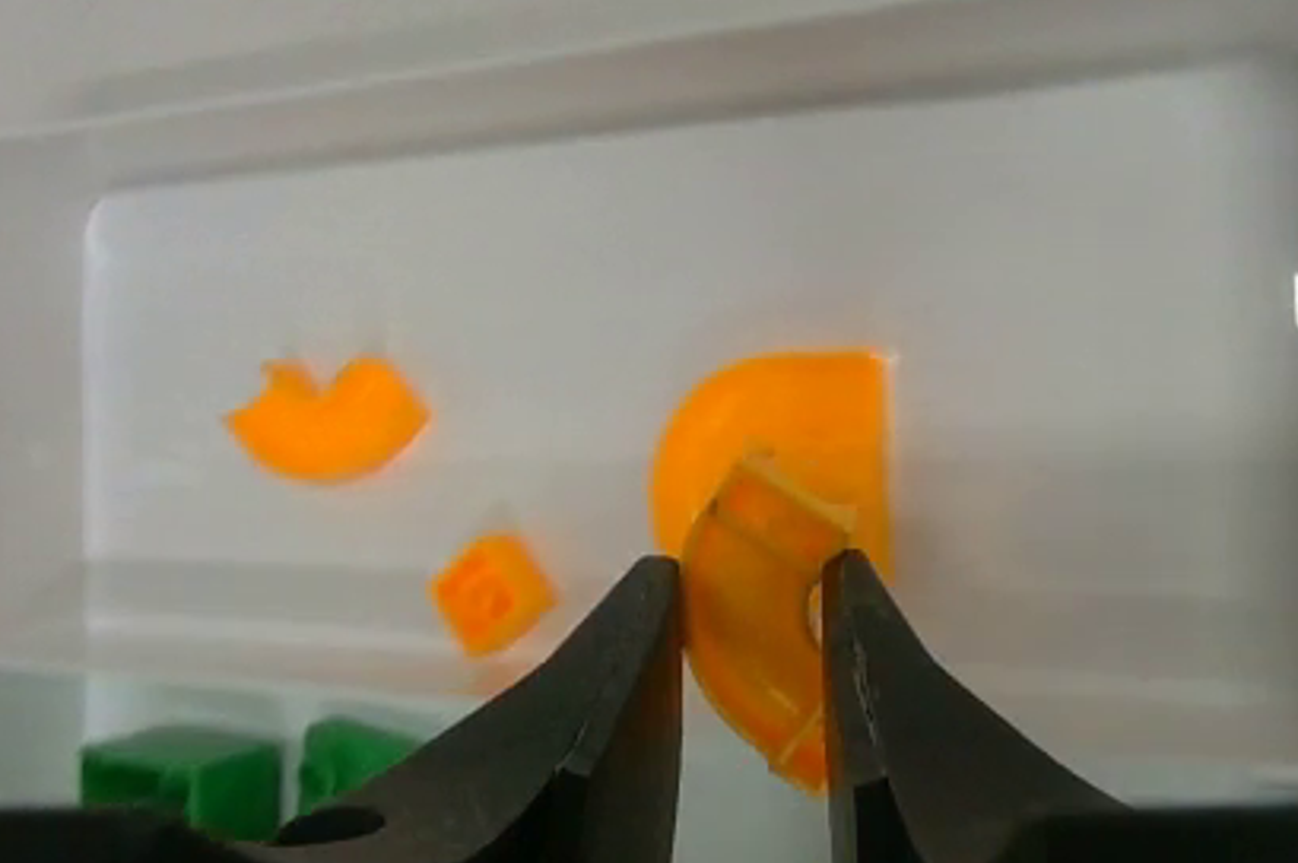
* **width of the curved orange lego at (x=309, y=433):** 1.9 cm
* **depth reading for the curved orange lego at (x=309, y=433):** 24.5 cm
* **grip width for the orange brick at (x=493, y=591):** 1.9 cm
* **the orange brick at (x=493, y=591) z distance from camera:** 22.6 cm
